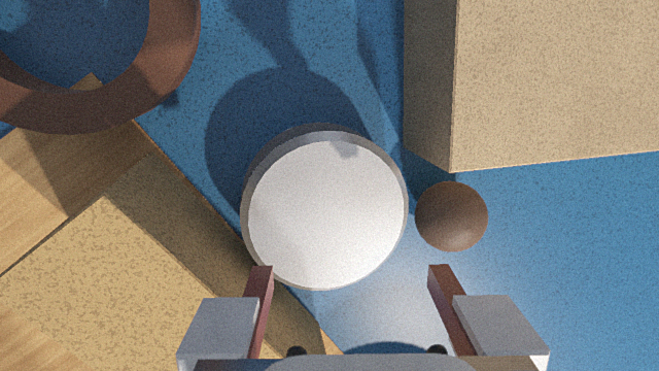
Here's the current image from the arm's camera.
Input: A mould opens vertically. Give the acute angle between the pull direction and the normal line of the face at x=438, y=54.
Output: 90°
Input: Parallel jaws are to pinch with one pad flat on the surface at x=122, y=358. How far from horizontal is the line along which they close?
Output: 90°
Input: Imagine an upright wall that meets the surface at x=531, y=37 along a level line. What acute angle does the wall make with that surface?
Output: 90°
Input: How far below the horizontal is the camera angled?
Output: 70°
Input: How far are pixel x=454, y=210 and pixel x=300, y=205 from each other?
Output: 8 centimeters
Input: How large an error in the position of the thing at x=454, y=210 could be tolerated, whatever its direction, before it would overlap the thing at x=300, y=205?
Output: 1 centimeter
